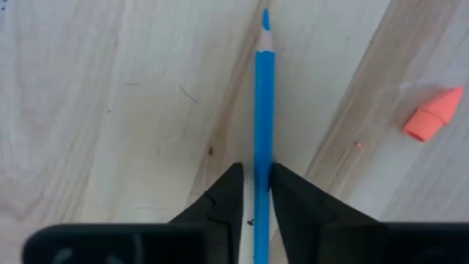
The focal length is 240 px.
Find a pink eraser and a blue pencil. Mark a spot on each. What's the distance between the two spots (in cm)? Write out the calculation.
Pink eraser: at (434, 114), depth ~ 9.2 cm
Blue pencil: at (261, 95), depth ~ 9.3 cm
Difference in the image plane ~ 6.8 cm
Depth difference = 9.3 - 9.2 = 0.1 cm
Total distance = sqrt(difference in the image plane**2 + depth difference**2) = sqrt(6.8**2 + 0.1**2) = 6.8 cm
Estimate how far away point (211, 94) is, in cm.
9.4
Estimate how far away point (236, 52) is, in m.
0.089
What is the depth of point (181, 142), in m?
0.101
